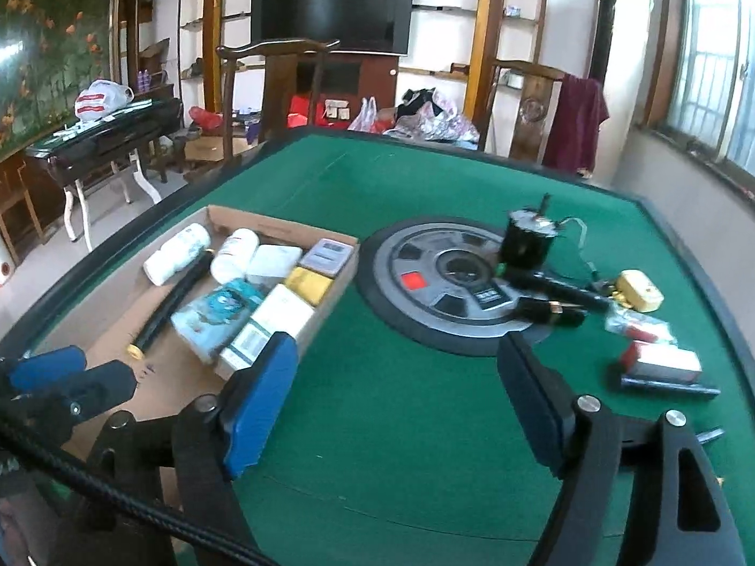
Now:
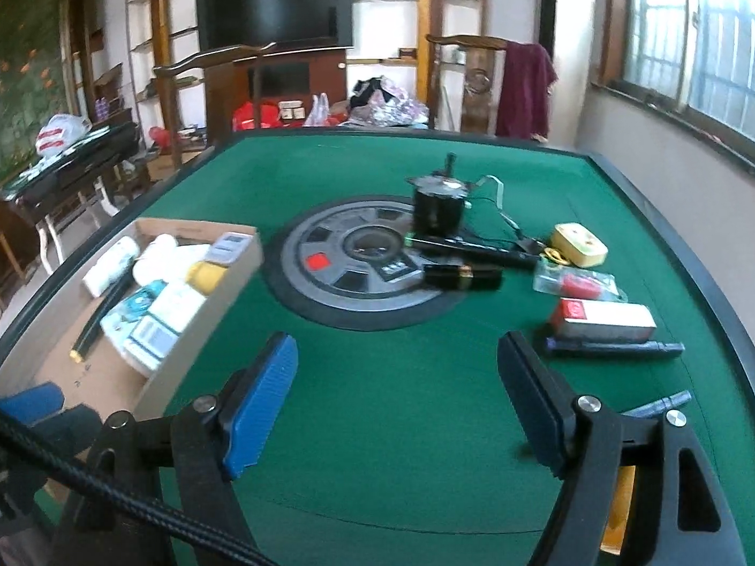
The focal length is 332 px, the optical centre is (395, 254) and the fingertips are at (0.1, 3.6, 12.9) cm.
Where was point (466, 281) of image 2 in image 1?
[555, 317]
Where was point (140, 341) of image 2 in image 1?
[242, 352]
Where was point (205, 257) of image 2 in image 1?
[304, 264]
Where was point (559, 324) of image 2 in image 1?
[631, 363]
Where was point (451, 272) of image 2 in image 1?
[544, 307]
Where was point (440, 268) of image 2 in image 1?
[534, 302]
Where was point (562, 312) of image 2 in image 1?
[634, 354]
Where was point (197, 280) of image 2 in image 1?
[301, 288]
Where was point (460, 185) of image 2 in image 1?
[549, 223]
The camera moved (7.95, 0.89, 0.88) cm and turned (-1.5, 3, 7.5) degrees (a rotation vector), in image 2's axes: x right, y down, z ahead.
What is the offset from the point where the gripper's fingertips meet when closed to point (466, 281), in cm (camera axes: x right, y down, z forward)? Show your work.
In image 1: (555, 317)
Lens distortion: too large to triangulate
Estimated depth ≈ 28.4 cm
Right of the camera ≈ 6.2 cm
Down from the camera ≈ 2.4 cm
From the fingertips = (right, down, depth) − fingertips = (6.2, 2.4, 28.4) − (0.1, 3.6, 12.9) = (6.1, -1.2, 15.5) cm
Between the fingers? no
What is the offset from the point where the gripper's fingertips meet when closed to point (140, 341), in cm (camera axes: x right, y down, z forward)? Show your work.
In image 1: (242, 352)
Lens distortion: too large to triangulate
Estimated depth ≈ 17.4 cm
Right of the camera ≈ -17.8 cm
Down from the camera ≈ 6.1 cm
From the fingertips = (right, down, depth) − fingertips = (-17.8, 6.1, 17.4) − (0.1, 3.6, 12.9) = (-17.9, 2.5, 4.5) cm
Between the fingers? no
